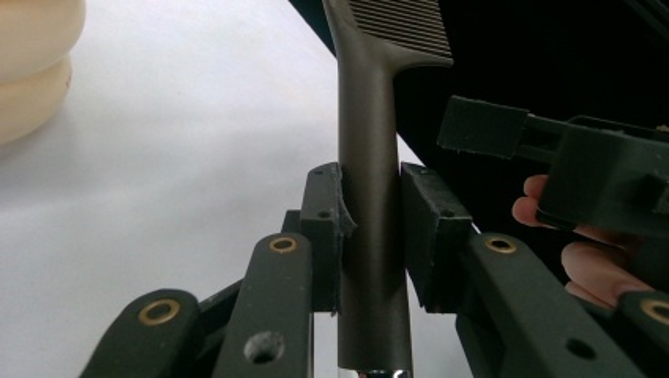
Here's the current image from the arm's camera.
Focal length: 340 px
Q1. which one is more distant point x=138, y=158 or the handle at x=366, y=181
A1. point x=138, y=158

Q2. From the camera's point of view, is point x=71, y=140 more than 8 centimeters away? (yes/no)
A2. Yes.

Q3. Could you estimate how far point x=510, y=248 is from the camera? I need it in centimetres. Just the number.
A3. 7.0

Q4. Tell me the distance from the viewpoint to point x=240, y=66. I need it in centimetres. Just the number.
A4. 27.7

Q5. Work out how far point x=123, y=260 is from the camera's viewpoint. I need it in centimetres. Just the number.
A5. 13.9

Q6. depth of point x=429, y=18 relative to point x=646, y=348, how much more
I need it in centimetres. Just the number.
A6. 7.4

